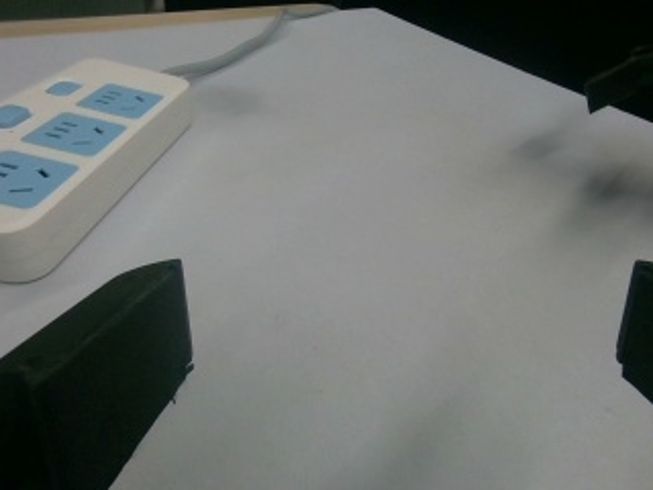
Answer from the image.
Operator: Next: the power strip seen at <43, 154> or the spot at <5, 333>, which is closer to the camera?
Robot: spot at <5, 333>
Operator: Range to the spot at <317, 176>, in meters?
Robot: 0.289
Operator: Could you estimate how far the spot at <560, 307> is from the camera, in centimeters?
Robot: 23.2
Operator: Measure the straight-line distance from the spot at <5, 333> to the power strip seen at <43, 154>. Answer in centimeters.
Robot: 8.2
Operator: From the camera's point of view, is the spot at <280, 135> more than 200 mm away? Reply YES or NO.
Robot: YES
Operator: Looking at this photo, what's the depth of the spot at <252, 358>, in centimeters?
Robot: 18.4
